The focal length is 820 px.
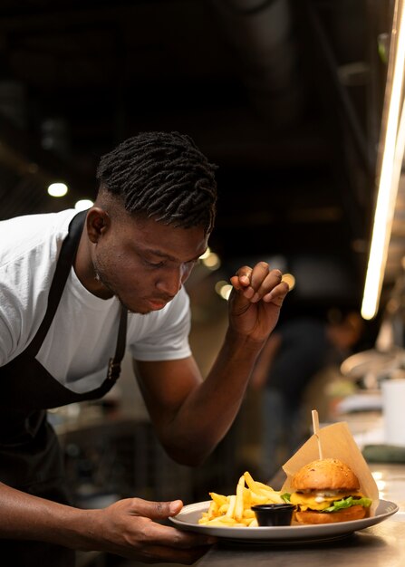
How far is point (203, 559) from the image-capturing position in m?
1.30

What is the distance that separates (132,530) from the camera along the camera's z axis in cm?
134

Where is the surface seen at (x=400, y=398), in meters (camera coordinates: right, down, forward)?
(0.62, 0.36, 2.56)

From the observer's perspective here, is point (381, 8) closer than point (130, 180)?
No

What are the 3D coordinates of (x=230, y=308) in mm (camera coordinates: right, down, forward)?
(63, 56, 1838)

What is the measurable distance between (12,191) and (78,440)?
1.64 meters

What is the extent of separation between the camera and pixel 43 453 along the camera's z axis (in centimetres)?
218

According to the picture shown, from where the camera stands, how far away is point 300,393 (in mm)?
8000

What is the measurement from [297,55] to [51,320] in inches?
136

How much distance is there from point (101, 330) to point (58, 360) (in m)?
0.13

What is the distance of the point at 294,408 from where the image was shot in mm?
7945

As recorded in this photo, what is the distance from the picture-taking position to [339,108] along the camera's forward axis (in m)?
4.61

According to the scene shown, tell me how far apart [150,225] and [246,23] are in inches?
99.3

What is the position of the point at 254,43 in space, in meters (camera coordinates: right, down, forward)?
(0.26, -1.21, 4.14)

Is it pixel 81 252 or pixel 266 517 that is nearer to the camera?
pixel 266 517

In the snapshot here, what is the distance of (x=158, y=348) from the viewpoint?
220 centimetres

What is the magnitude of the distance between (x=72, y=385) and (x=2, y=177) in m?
3.06

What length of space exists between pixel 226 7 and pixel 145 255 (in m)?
2.36

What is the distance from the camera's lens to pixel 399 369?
5.24m

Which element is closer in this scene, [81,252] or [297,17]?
[81,252]

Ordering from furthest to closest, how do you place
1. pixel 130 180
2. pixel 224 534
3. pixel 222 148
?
pixel 222 148 > pixel 130 180 > pixel 224 534

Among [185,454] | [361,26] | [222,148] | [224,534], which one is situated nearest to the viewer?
[224,534]

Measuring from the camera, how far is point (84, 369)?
80.4 inches
